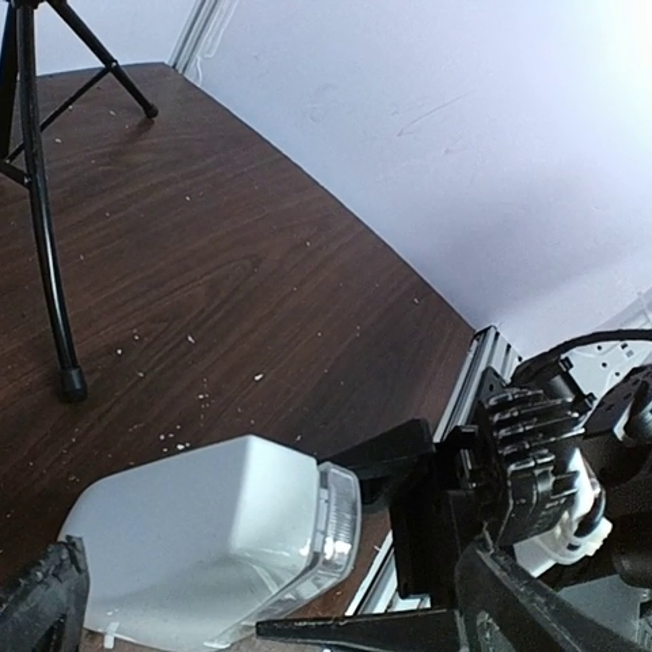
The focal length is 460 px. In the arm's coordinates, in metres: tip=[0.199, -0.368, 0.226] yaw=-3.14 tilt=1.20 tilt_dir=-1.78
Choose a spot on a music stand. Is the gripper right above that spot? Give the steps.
Music stand: pixel (18, 40)
Spot straight below the gripper: (187, 601)
Error right in the picture ≈ -0.192 m
Error up in the picture ≈ 0.302 m
Picture right, in the arm's axes = (cos(yaw), sin(yaw)) = (cos(-3.14), sin(-3.14)) = (-1.000, -0.002)
Picture up, in the arm's axes = (-sin(yaw), cos(yaw)) = (0.002, -1.000)
Move = error right × picture right + error up × picture up = -0.192 × (-1.000, -0.002) + 0.302 × (0.002, -1.000) = (0.193, -0.302) m
New position = tip + move = (0.199, -0.368) + (0.193, -0.302) = (0.392, -0.670) m
Distance to move = √(0.193² + (-0.302)²) = 0.358 m
Lined up (within 0.02 m)? 0.358 ≥ 0.02, so no
